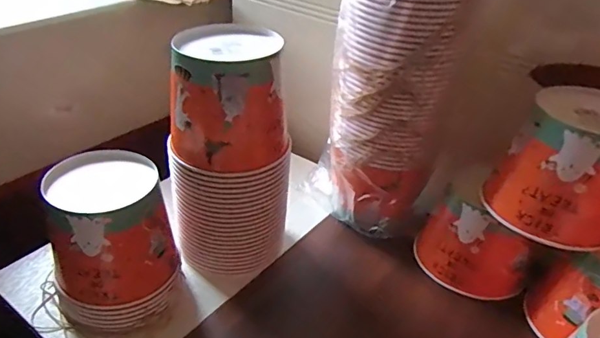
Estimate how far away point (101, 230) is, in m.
0.508
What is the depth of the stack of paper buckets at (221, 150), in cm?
62.6
